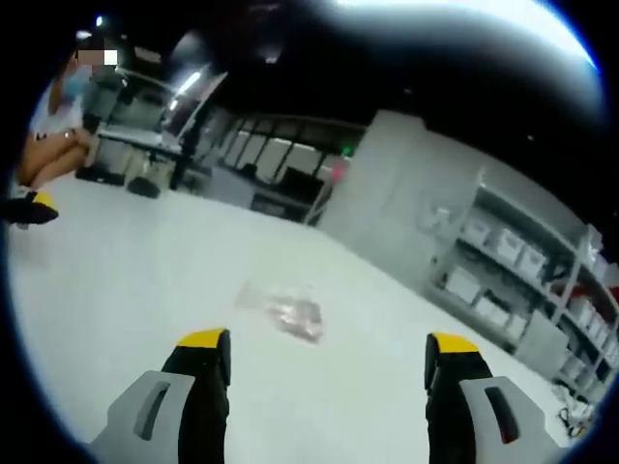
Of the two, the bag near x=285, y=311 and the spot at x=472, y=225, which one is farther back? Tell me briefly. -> It would be the spot at x=472, y=225.
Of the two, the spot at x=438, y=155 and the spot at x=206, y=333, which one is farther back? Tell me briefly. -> It would be the spot at x=438, y=155.
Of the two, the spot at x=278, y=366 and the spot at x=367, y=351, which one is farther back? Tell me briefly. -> It would be the spot at x=367, y=351.
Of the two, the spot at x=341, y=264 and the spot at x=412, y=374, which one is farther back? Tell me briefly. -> It would be the spot at x=341, y=264.
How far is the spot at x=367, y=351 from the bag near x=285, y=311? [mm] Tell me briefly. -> ~143 mm
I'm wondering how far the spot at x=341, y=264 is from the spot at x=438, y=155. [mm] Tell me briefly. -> The distance is about 2549 mm.
